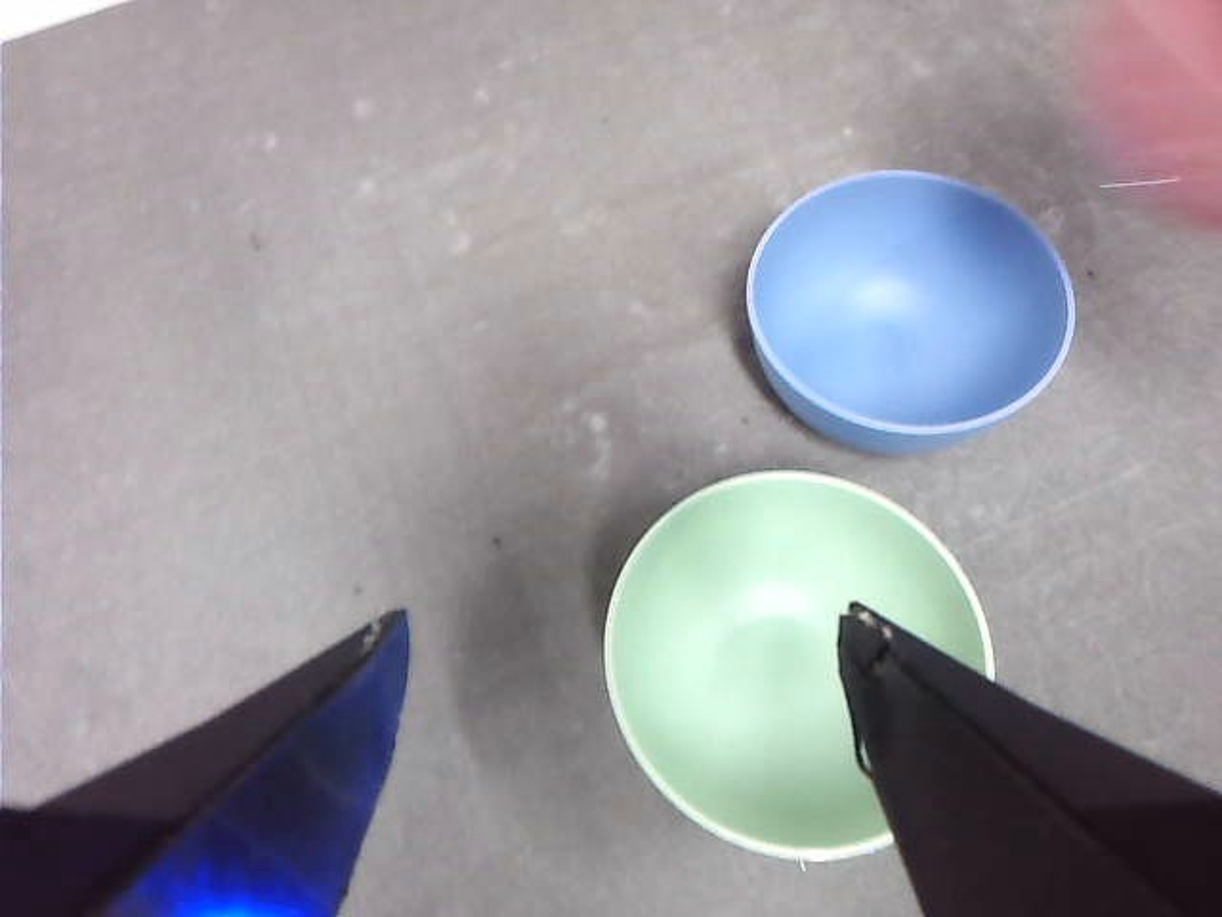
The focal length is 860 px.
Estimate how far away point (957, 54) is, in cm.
59.5
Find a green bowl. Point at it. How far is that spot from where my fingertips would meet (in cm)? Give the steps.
Where the fingertips would meet: pixel (624, 635), depth ≈ 13.3 cm
Green bowl: pixel (732, 593), depth ≈ 41.2 cm
Ahead = object depth - fingertip depth = 41.2 - 13.3 = 27.9 cm
Right of the fingertips ≈ 5.1 cm
Down from the fingertips ≈ 3.7 cm
Straight-line distance = √(ahead² + right² + down²) = √(27.9² + 5.1² + 3.7²) = 28.6 cm
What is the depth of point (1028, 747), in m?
0.088
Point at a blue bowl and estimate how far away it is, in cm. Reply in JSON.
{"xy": [909, 304], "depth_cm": 48.2}
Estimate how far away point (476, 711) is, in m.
0.416
